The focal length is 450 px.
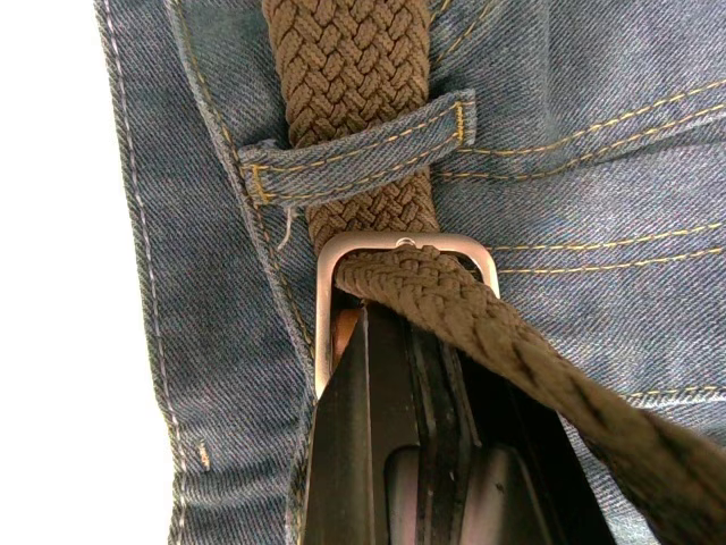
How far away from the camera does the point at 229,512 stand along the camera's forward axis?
0.353ft

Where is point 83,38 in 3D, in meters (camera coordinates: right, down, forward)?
(-0.068, -0.055, 0.107)

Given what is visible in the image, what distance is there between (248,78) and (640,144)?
0.10m

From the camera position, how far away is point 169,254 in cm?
10.7

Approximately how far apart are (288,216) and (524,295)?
60 millimetres

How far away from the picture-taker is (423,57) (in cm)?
9.4

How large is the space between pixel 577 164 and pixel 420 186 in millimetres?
42

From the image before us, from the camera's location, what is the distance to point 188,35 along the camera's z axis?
3.96 inches

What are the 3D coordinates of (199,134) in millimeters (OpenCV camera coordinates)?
(-40, -32, 107)

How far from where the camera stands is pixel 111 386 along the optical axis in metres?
0.11

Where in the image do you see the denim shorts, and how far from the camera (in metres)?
(567, 183), 0.109 metres

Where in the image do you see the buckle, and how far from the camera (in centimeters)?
(374, 241), 9.2 centimeters

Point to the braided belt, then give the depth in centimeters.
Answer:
[361, 102], 9.4 centimeters

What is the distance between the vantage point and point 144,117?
10.6 cm

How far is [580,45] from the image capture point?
109 mm

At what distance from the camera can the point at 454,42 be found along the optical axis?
0.10 metres

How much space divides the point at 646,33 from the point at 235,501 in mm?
152
